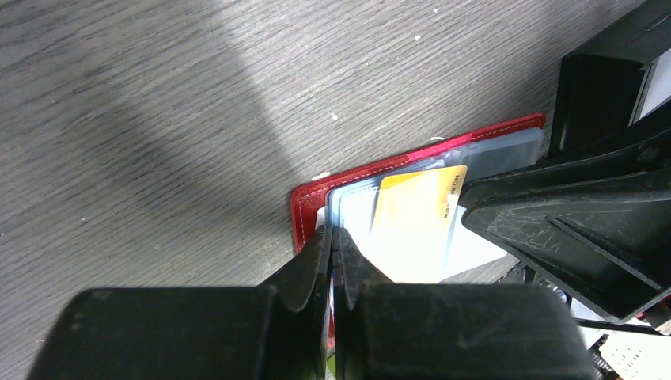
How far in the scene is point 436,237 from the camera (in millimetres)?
186

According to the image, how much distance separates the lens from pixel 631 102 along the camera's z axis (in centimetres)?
17.6

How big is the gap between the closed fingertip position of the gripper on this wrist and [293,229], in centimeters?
1.6

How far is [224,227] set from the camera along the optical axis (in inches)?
4.99

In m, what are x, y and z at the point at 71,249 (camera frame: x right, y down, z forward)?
(-0.080, 0.018, 0.103)

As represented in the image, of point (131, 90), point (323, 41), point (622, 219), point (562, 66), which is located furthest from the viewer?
point (562, 66)

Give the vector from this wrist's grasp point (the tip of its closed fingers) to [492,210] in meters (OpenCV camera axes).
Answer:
(0.075, -0.009, 0.007)

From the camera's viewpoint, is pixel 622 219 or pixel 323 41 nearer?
pixel 323 41

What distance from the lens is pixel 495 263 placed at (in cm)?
27.4

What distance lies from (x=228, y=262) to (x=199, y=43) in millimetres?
80

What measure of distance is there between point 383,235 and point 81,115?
0.124 metres

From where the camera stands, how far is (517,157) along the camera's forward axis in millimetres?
191

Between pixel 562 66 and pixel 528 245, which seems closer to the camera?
pixel 528 245

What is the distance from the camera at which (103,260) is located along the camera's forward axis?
109mm

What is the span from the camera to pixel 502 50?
0.525 feet

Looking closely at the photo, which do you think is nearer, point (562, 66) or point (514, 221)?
point (514, 221)

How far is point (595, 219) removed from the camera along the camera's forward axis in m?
0.145

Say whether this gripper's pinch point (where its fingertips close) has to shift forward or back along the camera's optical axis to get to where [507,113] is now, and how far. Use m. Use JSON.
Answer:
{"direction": "forward", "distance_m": 0.036}

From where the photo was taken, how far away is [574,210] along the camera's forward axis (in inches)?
5.74

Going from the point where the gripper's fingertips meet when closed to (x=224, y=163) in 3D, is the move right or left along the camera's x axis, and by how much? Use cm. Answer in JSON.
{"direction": "left", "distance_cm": 3.4}

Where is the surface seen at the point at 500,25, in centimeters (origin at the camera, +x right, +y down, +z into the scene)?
(7.4, -7.4, 15.2)

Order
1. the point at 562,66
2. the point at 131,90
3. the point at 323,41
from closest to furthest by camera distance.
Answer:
the point at 131,90 → the point at 323,41 → the point at 562,66

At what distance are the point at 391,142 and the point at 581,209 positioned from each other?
8.6 centimetres

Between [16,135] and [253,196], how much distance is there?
67 millimetres

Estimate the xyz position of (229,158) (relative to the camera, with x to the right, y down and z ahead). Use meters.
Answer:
(-0.036, -0.011, 0.115)

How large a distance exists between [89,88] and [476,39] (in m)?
0.145

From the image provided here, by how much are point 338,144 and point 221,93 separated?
0.163 ft
